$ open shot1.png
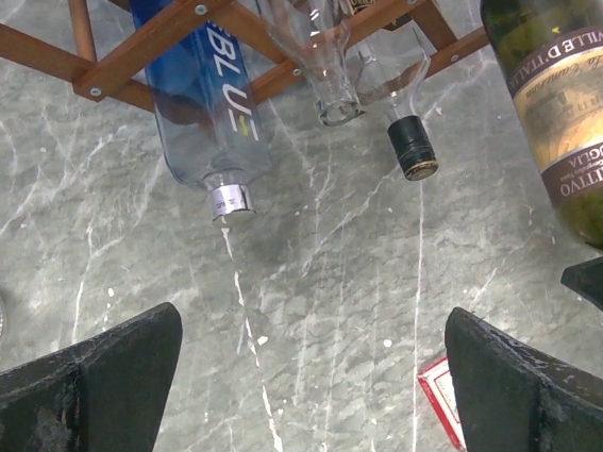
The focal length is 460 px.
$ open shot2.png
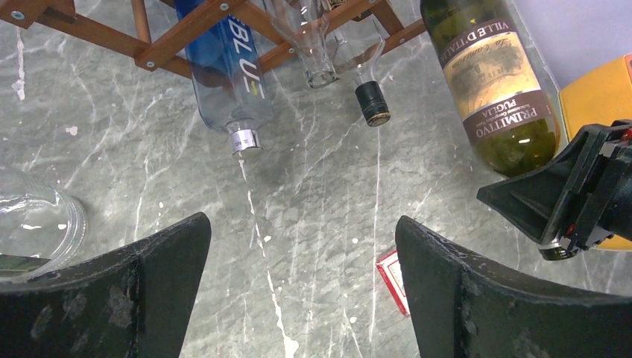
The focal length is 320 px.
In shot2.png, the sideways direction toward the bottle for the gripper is right.
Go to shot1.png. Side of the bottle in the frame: right.
